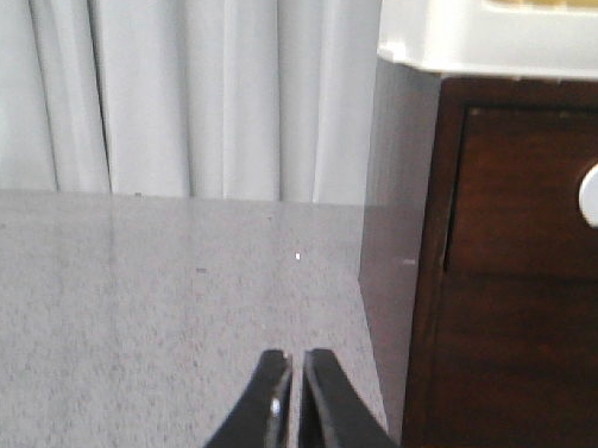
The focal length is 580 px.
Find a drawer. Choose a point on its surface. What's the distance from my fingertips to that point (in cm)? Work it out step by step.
Where the fingertips would meet: pixel (297, 391), depth ~ 11.6 cm
Drawer: pixel (526, 159), depth ~ 26.8 cm
Forward = object depth - fingertip depth = 26.8 - 11.6 = 15.2 cm
Right of the fingertips ~ 10.3 cm
Down from the fingertips ~ -6.3 cm
Total distance = sqrt(forward**2 + right**2 + down**2) = sqrt(15.2**2 + 10.3**2 + (-6.3)**2) = 19.4 cm
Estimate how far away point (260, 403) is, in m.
0.089
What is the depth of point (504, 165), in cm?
27.0
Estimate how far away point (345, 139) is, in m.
0.812
